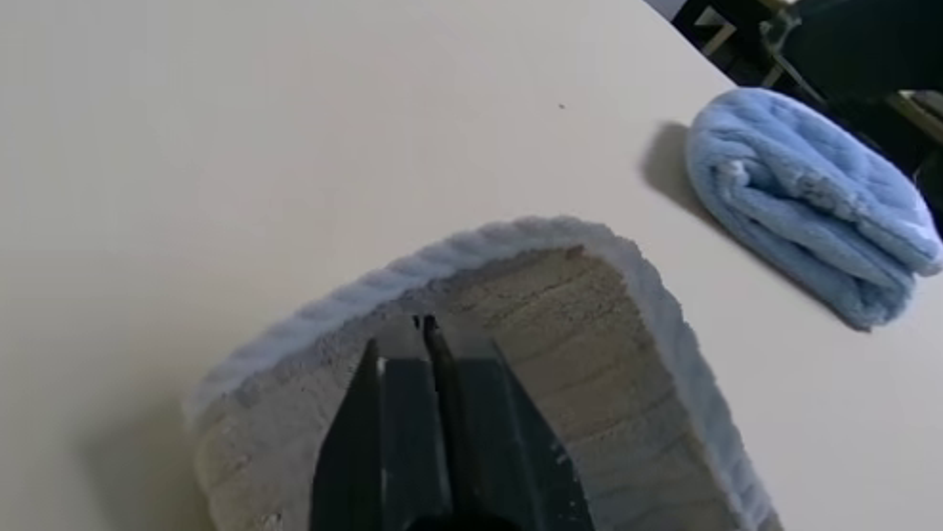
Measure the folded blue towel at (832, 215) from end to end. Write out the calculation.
Real span ≈ 15.4 cm
Opposite edges: (698, 113), (917, 280)
Span in pixels = √((917 - 698)² + (280 - 113)²) = 275 px
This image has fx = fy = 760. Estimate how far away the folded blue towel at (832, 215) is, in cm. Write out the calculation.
Depth = focal length × real span / span in pixels = 760 × 15.4 / 275 = 42.6 cm
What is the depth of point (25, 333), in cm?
22.1
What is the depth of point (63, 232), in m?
0.25
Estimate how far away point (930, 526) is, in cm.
33.5
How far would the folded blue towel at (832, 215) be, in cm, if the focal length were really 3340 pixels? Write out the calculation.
Depth = focal length × real span / span in pixels = 3340 × 15.4 / 275 = 187.0 cm
